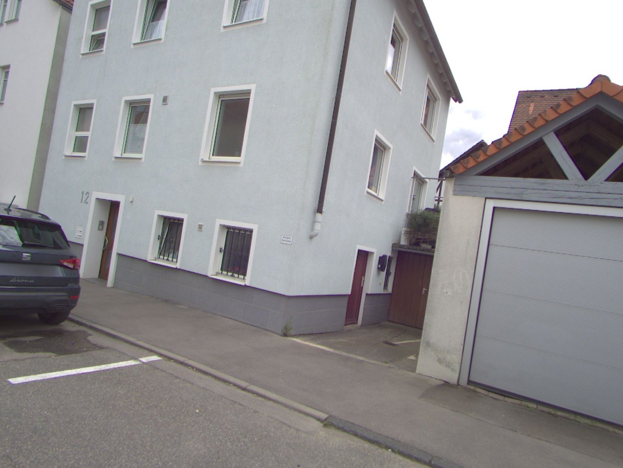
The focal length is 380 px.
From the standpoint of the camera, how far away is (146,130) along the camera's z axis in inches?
362

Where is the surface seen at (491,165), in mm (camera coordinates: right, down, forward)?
(2499, -915, 5296)

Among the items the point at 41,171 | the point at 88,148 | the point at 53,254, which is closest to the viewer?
the point at 53,254

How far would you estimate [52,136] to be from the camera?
11.3m

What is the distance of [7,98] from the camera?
13110 mm

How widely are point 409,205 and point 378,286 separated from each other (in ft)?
9.04

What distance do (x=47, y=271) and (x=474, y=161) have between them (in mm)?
5808

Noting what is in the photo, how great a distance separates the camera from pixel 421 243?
424 inches

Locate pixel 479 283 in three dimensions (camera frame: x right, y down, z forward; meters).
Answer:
(2.33, 0.66, 5.25)

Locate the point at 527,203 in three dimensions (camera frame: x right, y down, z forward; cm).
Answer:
(287, -38, 505)

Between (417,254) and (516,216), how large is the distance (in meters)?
5.80

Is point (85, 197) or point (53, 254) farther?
point (85, 197)

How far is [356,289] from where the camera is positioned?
30.9 ft

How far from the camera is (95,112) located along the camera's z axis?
1031 centimetres

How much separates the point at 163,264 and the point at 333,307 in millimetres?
3825

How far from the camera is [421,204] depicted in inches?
508

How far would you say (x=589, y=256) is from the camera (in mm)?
4725

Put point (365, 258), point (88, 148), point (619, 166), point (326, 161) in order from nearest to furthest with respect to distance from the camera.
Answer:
point (619, 166)
point (326, 161)
point (365, 258)
point (88, 148)

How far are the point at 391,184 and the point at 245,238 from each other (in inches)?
173

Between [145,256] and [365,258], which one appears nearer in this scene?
[145,256]

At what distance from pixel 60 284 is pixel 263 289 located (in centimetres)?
306

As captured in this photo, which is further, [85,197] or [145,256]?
[85,197]

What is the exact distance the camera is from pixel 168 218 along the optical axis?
8.66 m
